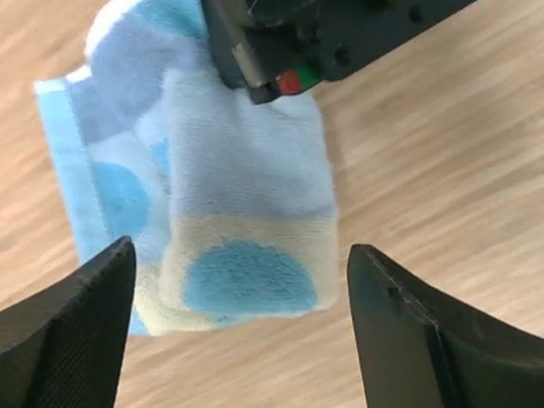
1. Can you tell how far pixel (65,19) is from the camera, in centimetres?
25.4 centimetres.
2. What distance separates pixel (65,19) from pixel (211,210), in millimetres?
141 millimetres.
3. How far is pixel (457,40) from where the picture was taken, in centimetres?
21.3 centimetres.
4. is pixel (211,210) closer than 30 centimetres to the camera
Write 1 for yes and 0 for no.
1
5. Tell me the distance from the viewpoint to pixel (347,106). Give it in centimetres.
22.6 centimetres.
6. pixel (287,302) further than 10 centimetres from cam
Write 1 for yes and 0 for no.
1
